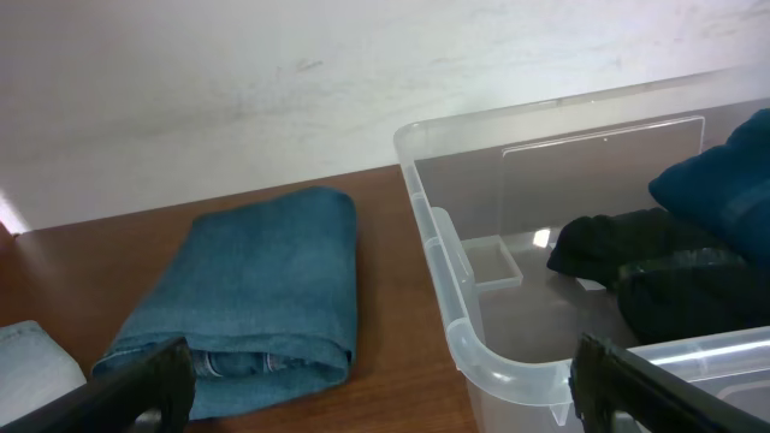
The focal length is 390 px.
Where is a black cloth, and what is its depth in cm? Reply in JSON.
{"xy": [688, 288], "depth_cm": 26.0}
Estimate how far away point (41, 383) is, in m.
0.287
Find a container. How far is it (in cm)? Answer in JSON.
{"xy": [522, 167], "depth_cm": 37.3}
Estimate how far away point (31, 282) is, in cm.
49.6
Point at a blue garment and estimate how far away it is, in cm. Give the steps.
Pixel: (253, 295)
Edges: (113, 342), (355, 280)
Apparent span = √((355 − 113)² + (342 − 280)²) = 250 px
Real span ≈ 19.3 cm
Distance from the camera = focal length × real span ÷ apparent span = 390 × 19.3 ÷ 250 = 30.1 cm
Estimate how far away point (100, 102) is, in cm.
55.4
